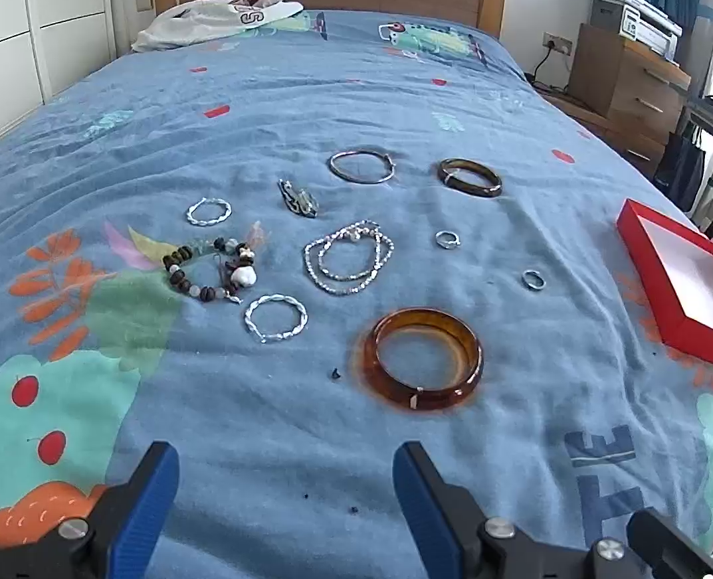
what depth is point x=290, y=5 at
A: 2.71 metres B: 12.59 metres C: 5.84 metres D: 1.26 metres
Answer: D
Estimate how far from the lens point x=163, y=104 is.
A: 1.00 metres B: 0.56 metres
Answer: B
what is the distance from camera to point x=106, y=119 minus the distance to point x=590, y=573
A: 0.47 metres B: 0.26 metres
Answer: A
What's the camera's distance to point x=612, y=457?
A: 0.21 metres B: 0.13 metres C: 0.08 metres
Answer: A
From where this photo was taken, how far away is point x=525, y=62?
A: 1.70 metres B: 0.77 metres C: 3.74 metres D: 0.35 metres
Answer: A
